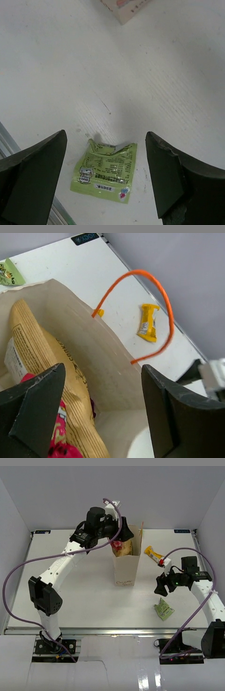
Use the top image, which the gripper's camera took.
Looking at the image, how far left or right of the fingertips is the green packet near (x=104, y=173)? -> Looks like 0.8 centimeters left.
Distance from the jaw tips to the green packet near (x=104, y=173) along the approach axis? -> 2.3 centimeters from the fingertips.
